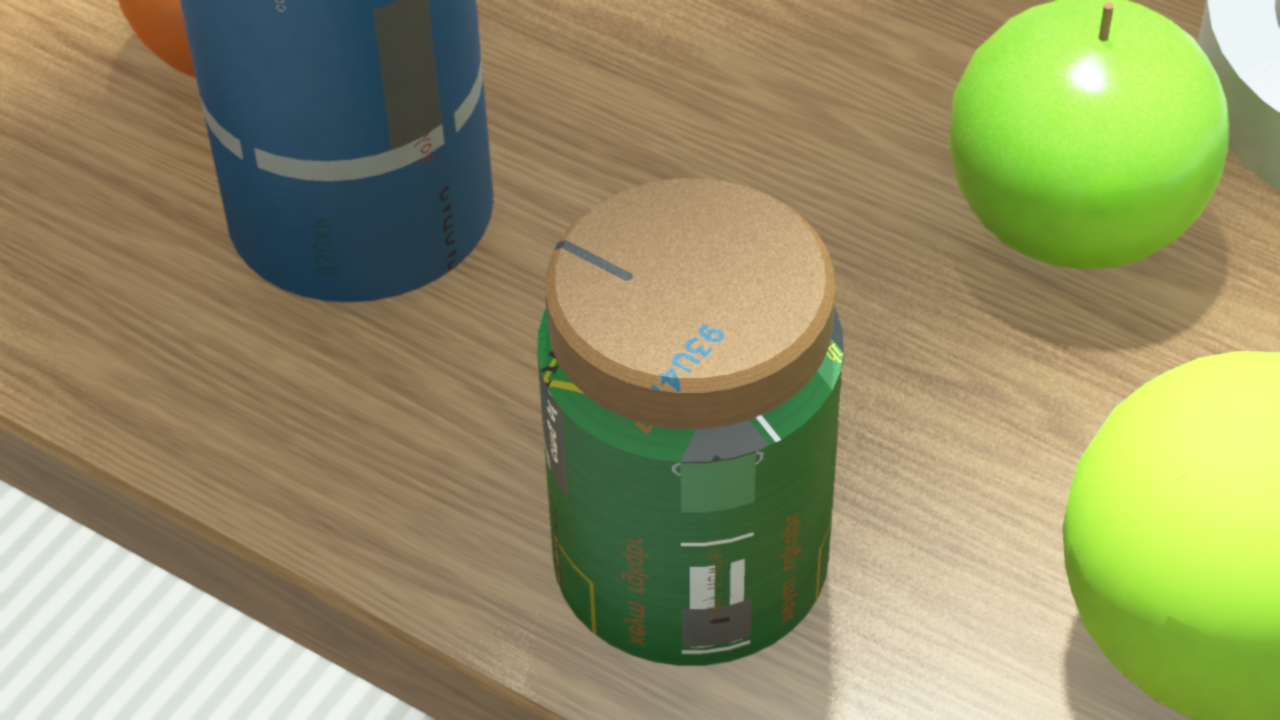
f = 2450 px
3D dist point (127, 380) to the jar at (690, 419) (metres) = 0.183
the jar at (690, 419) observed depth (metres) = 0.470
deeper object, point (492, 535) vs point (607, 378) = point (492, 535)
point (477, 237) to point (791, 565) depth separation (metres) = 0.096
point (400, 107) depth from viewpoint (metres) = 0.558
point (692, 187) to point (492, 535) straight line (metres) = 0.109
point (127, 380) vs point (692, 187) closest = point (692, 187)
